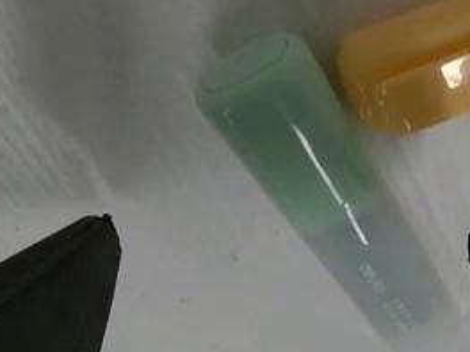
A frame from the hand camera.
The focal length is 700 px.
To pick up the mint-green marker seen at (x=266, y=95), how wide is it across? 2.1 cm
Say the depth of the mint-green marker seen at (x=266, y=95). 12.5 cm
